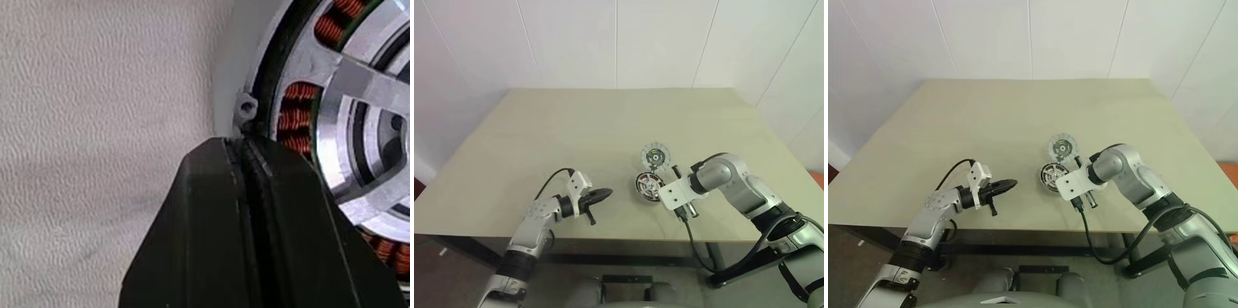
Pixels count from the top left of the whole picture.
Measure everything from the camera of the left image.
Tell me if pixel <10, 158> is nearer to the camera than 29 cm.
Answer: yes
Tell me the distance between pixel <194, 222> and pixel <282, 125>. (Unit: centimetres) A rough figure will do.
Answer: Approximately 5 cm.
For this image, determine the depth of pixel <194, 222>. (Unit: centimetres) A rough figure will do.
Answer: It's 7 cm away.
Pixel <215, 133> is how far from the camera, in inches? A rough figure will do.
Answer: That's 5 in.
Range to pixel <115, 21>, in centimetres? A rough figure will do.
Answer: It's about 12 cm away.
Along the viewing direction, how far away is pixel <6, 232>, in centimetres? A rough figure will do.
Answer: Around 12 cm.
